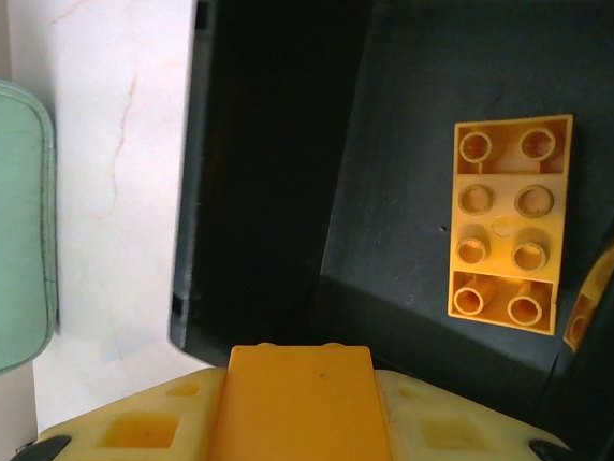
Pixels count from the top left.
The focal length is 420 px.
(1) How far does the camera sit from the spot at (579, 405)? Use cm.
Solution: 8.1 centimeters
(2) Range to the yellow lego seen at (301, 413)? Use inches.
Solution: 2.8 inches
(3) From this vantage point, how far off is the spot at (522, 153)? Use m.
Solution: 0.122 meters
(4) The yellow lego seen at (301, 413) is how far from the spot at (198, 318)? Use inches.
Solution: 3.2 inches
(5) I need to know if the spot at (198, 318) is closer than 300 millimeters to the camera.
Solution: Yes
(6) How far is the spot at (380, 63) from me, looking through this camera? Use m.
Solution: 0.167 meters
